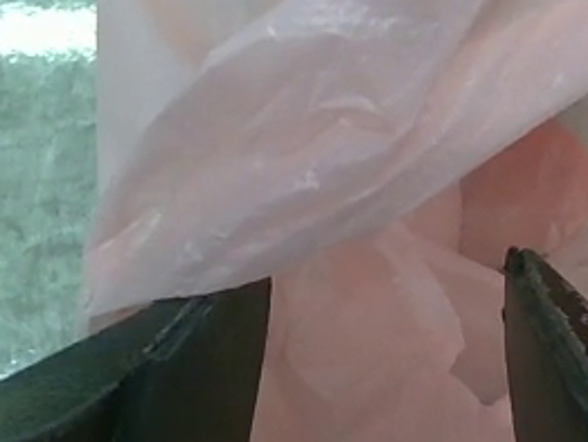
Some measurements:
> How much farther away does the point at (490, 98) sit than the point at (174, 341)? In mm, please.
about 33 mm
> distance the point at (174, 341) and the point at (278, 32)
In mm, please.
about 50 mm
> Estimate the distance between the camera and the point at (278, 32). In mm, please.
about 129 mm
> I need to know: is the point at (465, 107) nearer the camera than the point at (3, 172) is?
yep
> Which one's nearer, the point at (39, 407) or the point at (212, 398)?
the point at (39, 407)
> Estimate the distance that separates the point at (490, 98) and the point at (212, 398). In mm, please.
about 62 mm
